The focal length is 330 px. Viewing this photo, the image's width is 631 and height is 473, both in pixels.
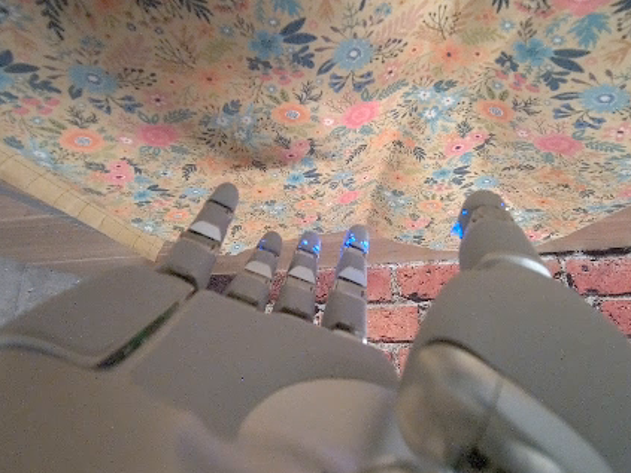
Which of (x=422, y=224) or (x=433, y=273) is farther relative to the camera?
(x=433, y=273)

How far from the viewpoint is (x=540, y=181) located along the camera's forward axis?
23.8cm

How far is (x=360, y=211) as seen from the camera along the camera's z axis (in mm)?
359

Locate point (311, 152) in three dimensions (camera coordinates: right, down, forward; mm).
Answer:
(-3, -54, 231)

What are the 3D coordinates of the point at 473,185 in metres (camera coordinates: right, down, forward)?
(0.132, -0.039, 0.273)

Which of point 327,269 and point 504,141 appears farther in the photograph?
point 327,269

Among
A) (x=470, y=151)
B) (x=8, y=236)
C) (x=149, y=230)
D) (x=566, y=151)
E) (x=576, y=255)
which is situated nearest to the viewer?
(x=566, y=151)

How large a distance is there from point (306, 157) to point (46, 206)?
0.275 metres

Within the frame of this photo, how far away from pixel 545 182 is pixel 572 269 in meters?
0.460

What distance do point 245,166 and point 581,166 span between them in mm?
218

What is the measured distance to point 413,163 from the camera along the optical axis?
255 mm

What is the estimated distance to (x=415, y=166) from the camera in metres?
0.257

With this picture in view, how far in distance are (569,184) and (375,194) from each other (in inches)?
6.05

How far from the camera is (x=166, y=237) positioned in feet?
1.119

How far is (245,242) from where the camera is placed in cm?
37.7

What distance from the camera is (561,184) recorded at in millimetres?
231

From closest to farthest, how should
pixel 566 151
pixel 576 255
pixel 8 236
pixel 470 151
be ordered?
pixel 566 151
pixel 470 151
pixel 8 236
pixel 576 255

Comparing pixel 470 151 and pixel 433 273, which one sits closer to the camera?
pixel 470 151

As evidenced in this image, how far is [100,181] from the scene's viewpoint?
0.763ft

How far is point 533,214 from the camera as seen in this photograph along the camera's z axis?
294 millimetres

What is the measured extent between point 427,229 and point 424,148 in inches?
4.77

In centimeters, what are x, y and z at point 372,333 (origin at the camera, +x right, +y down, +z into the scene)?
(10.4, 16.3, 60.3)

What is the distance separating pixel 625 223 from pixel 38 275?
35.39 inches
